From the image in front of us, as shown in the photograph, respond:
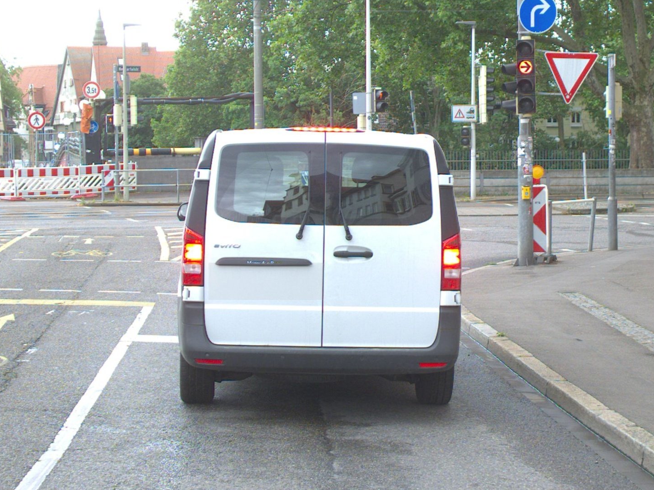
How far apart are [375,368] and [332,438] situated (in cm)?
51

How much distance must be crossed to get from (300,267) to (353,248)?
35 cm

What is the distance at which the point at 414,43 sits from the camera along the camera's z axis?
4944 centimetres

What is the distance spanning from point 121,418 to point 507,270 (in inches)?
513

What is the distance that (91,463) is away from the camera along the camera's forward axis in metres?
8.73

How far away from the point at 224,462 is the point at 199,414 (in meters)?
1.45

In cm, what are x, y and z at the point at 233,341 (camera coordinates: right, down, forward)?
(-58, 60, 972)

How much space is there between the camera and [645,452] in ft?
28.4

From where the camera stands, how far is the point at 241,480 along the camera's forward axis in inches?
321

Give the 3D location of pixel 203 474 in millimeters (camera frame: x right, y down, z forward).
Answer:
(-661, 1219, 8337)

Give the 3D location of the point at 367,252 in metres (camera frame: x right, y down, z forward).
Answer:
(0.25, 0.04, 9.68)

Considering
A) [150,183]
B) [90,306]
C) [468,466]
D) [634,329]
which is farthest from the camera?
[150,183]

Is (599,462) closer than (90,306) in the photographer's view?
Yes

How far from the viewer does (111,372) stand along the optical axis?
40.5ft

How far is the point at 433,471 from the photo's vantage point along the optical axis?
8571 millimetres

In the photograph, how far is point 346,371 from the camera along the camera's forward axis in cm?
966

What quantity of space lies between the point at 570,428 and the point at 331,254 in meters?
1.96

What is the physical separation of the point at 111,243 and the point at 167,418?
17.6 metres

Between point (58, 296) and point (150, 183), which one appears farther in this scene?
point (150, 183)

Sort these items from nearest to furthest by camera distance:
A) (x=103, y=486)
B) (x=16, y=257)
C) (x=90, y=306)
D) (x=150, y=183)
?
(x=103, y=486) → (x=90, y=306) → (x=16, y=257) → (x=150, y=183)

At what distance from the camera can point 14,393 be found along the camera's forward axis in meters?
11.4

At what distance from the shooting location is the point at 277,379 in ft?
31.7

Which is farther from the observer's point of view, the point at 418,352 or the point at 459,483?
the point at 418,352
